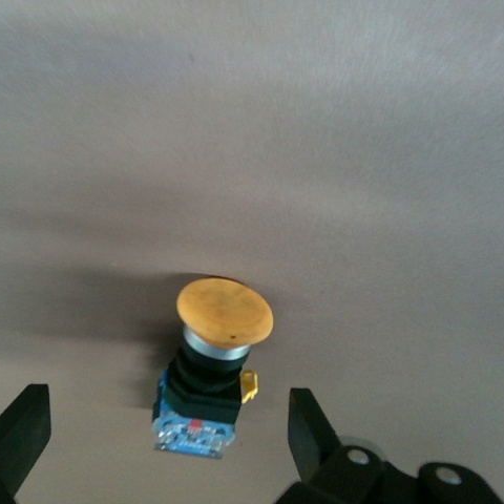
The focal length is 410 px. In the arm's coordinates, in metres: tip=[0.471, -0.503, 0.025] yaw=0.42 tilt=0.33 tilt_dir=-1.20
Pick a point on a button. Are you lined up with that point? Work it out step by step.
Button: pixel (208, 366)
Where the gripper would land: (171, 394)
Gap right in the picture ≈ 0.015 m
Gap up in the picture ≈ 0.019 m
Picture right, in the arm's axes = (cos(yaw), sin(yaw)) = (cos(0.42), sin(0.42)) = (0.913, 0.408)
Picture up, in the arm's axes = (-sin(yaw), cos(yaw)) = (-0.408, 0.913)
Move = gap right × picture right + gap up × picture up = 0.015 × (0.913, 0.408) + 0.019 × (-0.408, 0.913) = (0.006, 0.023) m
Target = tip + move = (0.471, -0.503) + (0.006, 0.023) = (0.477, -0.480) m
Length of the move = √(0.006² + 0.023²) = 0.024 m
Lined up (within 0.02 m)? 0.024 ≥ 0.02, so no
